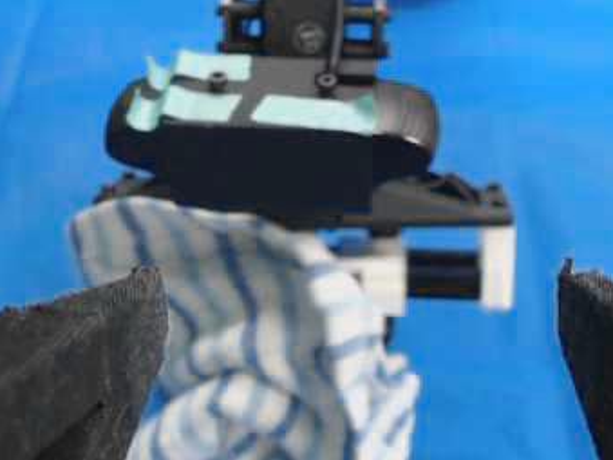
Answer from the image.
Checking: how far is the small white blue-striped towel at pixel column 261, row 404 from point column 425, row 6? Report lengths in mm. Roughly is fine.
384 mm

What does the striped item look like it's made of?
It looks like soft woven fabric.

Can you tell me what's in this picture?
A crumpled striped cloth lies in front of a black mechanical device with pale green tape on it, on a bright blue surface, with dark gripper fingers at both sides.

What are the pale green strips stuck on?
They are on top of the black mechanical device.

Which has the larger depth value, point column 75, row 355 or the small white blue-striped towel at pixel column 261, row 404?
the small white blue-striped towel at pixel column 261, row 404

